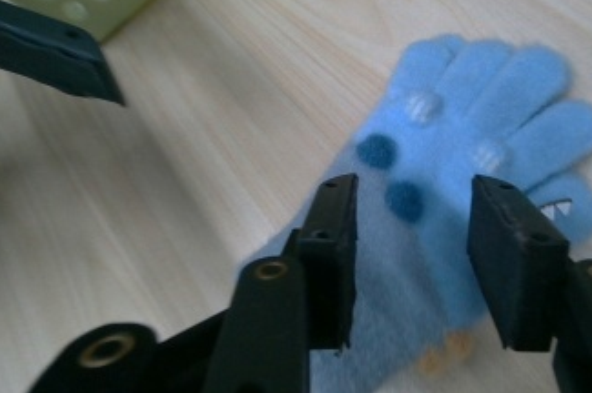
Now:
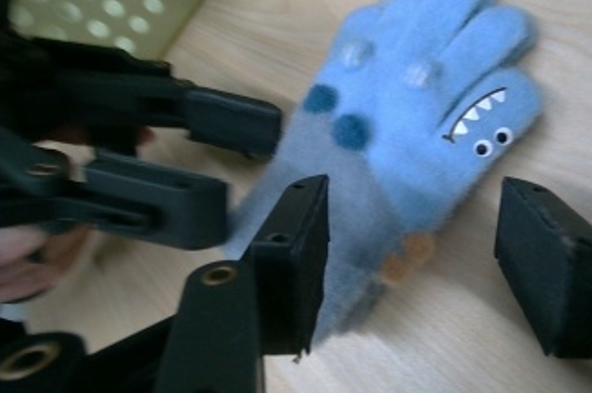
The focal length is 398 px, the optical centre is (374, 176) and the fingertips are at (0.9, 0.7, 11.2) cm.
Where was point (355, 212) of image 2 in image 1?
[397, 287]
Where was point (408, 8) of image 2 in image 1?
[486, 69]
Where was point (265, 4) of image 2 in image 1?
out of view
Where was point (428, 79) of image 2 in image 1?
[499, 167]
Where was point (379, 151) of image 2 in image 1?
[432, 227]
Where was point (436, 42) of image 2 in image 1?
[509, 122]
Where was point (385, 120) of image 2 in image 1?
[443, 194]
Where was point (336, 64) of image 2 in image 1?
[398, 111]
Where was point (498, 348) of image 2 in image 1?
out of view
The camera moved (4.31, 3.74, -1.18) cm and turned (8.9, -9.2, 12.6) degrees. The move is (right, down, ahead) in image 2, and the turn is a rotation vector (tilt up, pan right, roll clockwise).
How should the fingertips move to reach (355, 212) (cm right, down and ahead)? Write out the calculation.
Match in image 1: (397, 287)
Lens distortion: small
Without the rotation = (397, 287) rotated by (-8.9, 9.2, -12.6) degrees = (498, 345)
Parallax in x = 498 - 355 = 143 px
Pixels from centre = 498 - 374 = 124 px
Depth = (focal length * move right - pixels from centre * move ahead) / parallax = (398 * 4.31 - 124 * (-1.18)) / 143 = (1715.38 - (-146.32)) / 143 = 1861.7 / 143 = 13.0 cm
Right of the camera = (x - centre x) * depth / focal length = (355 - 374) * 13.0 / 398 = -0.6 cm
Down from the camera = (y - centre y) * depth / focal length = (212 - 176) * 13.0 / 398 = 1.2 cm
Offset = (right, down, depth) - fingertips = (-0.6, 1.2, 13.0) - (0.9, 0.7, 11.2) = (-1.5, 0.5, 1.8) cm
Between the fingers? no
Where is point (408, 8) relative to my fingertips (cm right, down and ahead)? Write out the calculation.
Match in image 1: (486, 69)
Lens distortion: small
Without the rotation = (486, 69) rotated by (-8.9, 9.2, -12.6) degrees = (533, 100)
Parallax in x = 533 - 408 = 125 px
Pixels from centre = 533 - 374 = 159 px
Depth = (focal length * move right - pixels from centre * move ahead) / parallax = (398 * 4.31 - 159 * (-1.18)) / 125 = (1715.38 - (-187.62)) / 125 = 1903 / 125 = 15.2 cm
Right of the camera = (x - centre x) * depth / focal length = (408 - 374) * 15.2 / 398 = 1.3 cm
Down from the camera = (y - centre y) * depth / focal length = (8 - 176) * 15.2 / 398 = -6.4 cm
Offset = (right, down, depth) - fingertips = (1.3, -6.4, 15.2) - (0.9, 0.7, 11.2) = (0.4, -7.1, 4.0) cm
Between the fingers? no
